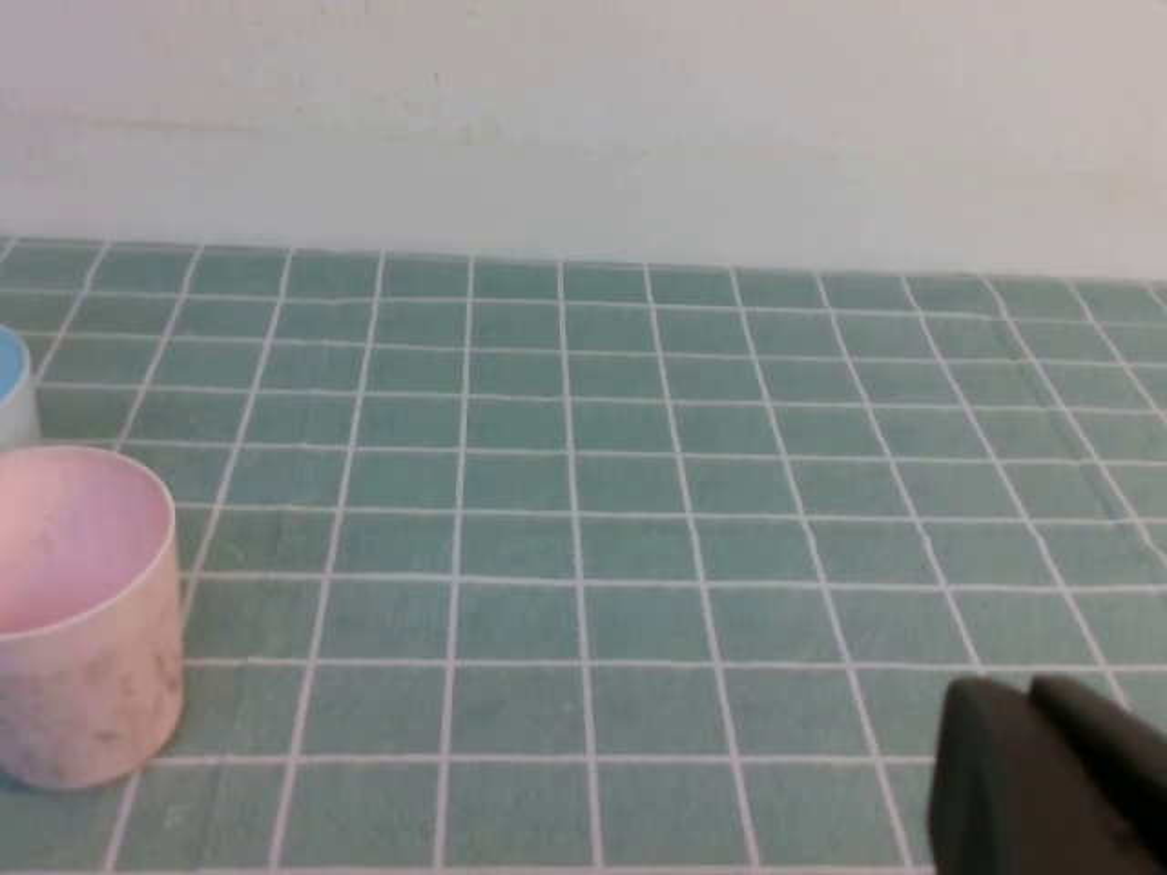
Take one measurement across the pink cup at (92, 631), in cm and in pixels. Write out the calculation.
Real span ≈ 9.5 cm
Edges: (92, 449), (92, 784)
Span in the image = 784 − 449 = 335 px
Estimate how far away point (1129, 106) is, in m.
0.536
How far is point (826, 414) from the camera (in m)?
0.482
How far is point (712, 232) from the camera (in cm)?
56.3
